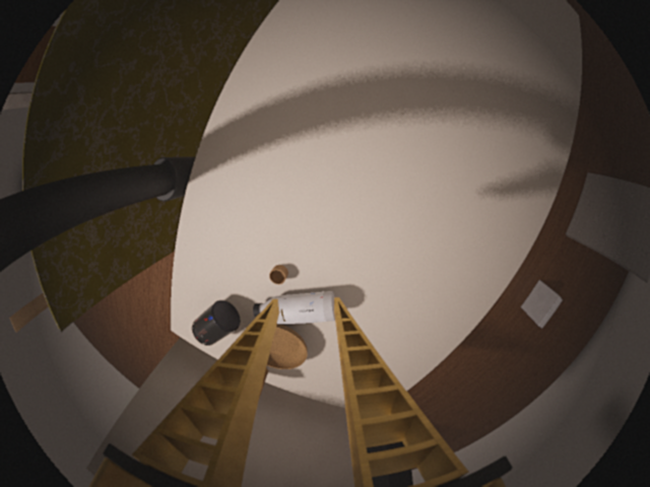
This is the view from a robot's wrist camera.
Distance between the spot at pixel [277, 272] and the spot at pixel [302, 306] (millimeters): 81
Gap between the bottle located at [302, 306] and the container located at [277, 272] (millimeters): 24
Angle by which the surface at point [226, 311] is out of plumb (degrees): 0
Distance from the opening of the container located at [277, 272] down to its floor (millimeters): 19
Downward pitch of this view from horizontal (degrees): 70
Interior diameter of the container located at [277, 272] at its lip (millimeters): 29
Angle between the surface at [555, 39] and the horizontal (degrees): 0
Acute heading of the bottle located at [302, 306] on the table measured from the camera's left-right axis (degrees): 10
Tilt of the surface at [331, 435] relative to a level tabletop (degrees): 90
